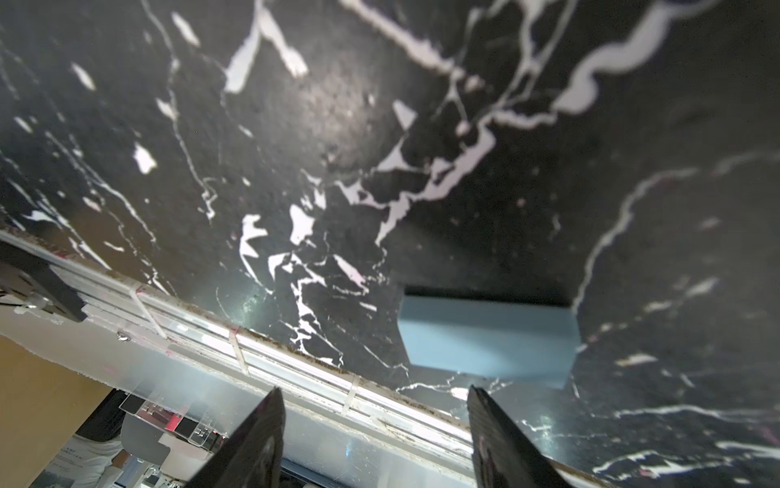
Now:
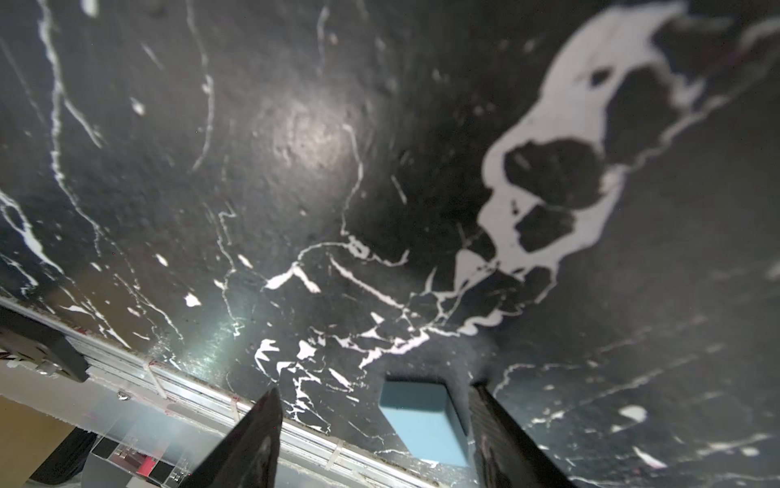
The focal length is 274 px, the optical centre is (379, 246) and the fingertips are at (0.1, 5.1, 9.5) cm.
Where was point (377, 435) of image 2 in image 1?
[399, 363]
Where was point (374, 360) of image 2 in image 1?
[398, 223]
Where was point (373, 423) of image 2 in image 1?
[395, 344]
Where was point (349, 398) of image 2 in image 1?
[364, 306]
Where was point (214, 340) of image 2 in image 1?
[189, 234]
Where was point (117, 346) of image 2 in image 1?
[100, 271]
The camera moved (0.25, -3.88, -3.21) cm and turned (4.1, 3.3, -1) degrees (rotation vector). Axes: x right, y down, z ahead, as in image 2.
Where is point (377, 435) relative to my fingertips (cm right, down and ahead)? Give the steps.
In image 1: (399, 363)
Lens distortion: small, but non-square pixels can throw off triangulation
Depth ≈ 14.6 cm
Right of the camera ≈ -0.1 cm
Down from the camera ≈ 9.4 cm
From the fingertips = (right, down, depth) - fingertips = (-0.1, 9.4, 14.6) - (0.1, 5.1, 9.5) = (-0.2, 4.3, 5.1) cm
Would closing now pinch that exact spot? no
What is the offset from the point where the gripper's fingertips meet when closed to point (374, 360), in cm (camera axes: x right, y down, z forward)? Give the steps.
In image 1: (398, 223)
Lens distortion: small
With the camera's turn undone = (398, 223) rotated by (-4.1, -3.3, 1) degrees = (382, 243)
Disparity in y = 243 - 360 = -117 px
Pixels from centre = 243 - 246 = -3 px
Depth = (focal length * move down - pixels from centre * move ahead) / disparity = (274 * (-3.88) - (-3) * (-3.21)) / (-117) = (-1063.12 - 9.63) / (-117) = -1072.75 / (-117) = 9.2 cm
Right of the camera ≈ -0.2 cm
Down from the camera ≈ 3.5 cm
From the fingertips = (right, down, depth) - fingertips = (-0.2, 3.5, 9.2) - (0.1, 5.1, 9.5) = (-0.3, -1.6, -0.3) cm
Would closing now pinch that exact spot? maybe
